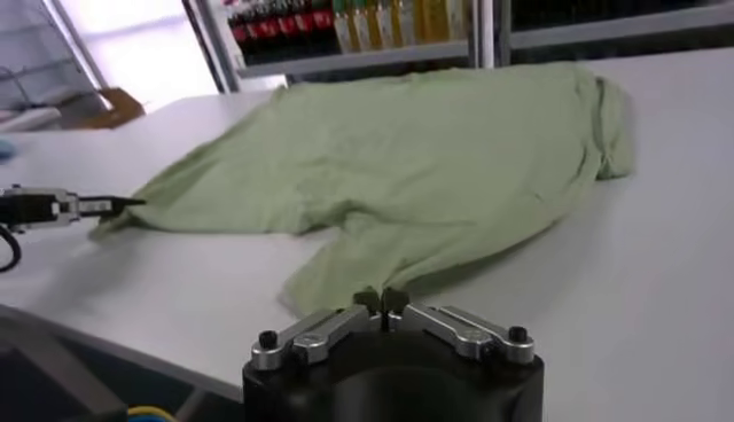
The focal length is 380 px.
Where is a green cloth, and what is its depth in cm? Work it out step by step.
Pixel: (442, 162)
Edges: (206, 232), (622, 97)
Size in the image = √((622 − 206)² + (232 − 97)²) = 437 px
Real size ≈ 49.7 cm
Depth = focal length × real size / size in the image = 380 × 49.7 / 437 = 43.2 cm
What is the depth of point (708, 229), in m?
0.27
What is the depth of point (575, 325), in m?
0.23
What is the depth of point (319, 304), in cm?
28.3
